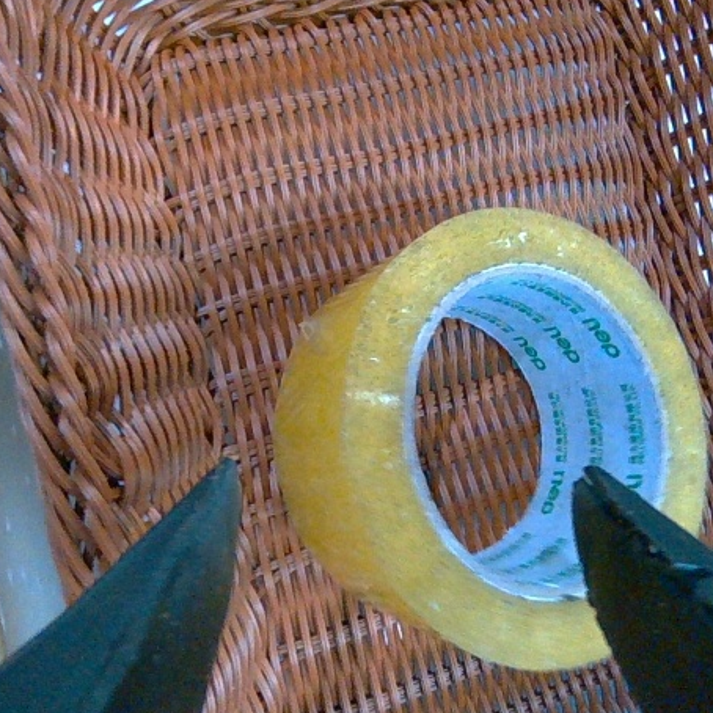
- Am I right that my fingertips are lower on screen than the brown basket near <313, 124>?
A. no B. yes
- B.
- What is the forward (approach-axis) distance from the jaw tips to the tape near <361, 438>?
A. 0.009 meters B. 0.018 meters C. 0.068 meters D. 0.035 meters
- D.
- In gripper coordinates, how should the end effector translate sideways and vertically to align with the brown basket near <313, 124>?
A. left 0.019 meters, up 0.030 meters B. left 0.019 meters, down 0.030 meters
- A.
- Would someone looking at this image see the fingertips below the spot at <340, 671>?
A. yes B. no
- B.
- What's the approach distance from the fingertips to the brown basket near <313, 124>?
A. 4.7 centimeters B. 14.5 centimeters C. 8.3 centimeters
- B.
